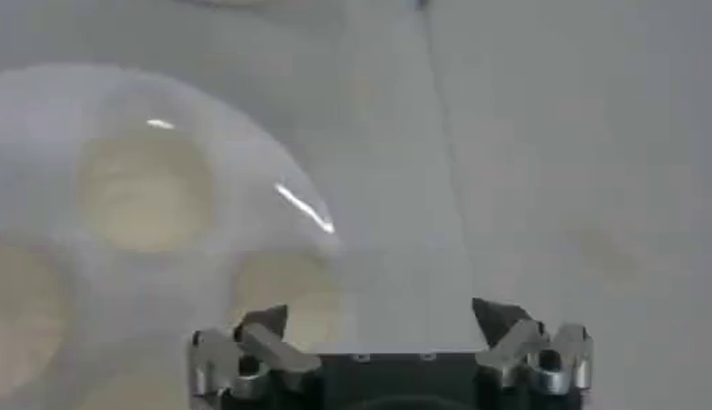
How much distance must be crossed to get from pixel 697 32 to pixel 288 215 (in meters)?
0.375

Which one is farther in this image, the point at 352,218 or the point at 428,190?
the point at 428,190

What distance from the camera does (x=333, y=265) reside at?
370mm

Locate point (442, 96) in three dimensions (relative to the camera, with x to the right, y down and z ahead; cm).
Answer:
(10.8, -13.6, 56.4)

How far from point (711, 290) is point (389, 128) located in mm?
318

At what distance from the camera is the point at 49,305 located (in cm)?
25.0

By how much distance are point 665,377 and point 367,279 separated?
263mm

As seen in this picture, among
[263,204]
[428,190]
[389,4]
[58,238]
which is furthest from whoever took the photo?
[389,4]

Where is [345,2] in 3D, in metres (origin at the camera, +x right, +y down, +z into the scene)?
(-0.011, -0.223, 0.495)

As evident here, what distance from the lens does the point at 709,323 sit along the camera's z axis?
350 mm

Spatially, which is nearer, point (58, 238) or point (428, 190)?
point (58, 238)

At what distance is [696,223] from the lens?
0.361 metres

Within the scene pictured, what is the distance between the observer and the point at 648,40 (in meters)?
0.400

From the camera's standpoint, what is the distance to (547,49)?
0.468 m

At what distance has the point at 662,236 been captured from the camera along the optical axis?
1.239ft

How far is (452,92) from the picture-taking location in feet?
1.823

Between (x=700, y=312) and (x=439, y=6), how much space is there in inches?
17.57

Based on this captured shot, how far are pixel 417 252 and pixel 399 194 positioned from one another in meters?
0.062

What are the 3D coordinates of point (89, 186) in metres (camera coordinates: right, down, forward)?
(-0.163, -0.011, 0.275)

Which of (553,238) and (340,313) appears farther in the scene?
(553,238)

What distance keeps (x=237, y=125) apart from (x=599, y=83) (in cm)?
34.0

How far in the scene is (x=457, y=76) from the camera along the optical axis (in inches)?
21.67

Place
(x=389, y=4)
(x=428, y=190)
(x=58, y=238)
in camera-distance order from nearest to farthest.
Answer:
1. (x=58, y=238)
2. (x=428, y=190)
3. (x=389, y=4)
